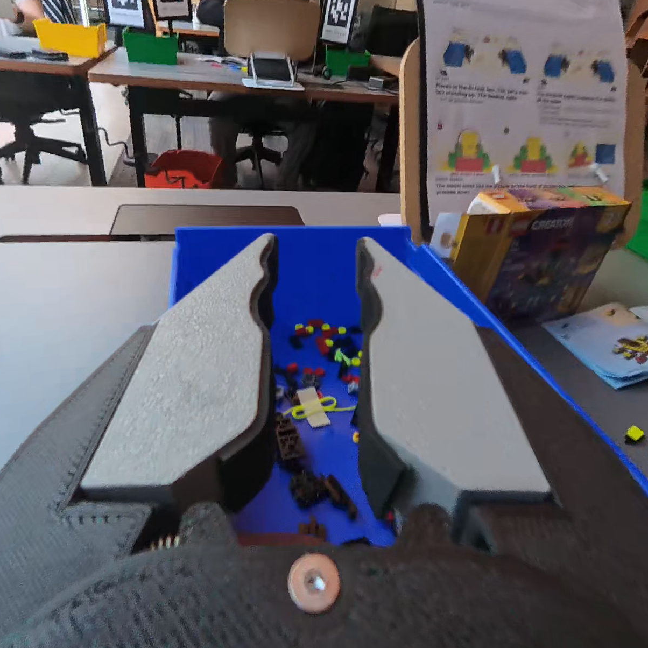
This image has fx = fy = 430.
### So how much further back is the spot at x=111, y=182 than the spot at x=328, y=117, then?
Depth difference is 0.69 m.

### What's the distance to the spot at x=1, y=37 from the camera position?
About 1.49 m.

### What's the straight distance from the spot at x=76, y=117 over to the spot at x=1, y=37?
They're about 1.58 m apart.

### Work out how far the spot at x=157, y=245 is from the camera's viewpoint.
0.53 m, roughly.

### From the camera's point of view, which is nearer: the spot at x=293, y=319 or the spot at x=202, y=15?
Looks like the spot at x=293, y=319.

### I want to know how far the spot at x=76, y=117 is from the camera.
That's 2.91 m.

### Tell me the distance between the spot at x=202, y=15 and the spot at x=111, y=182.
Somewhere around 1.19 m.

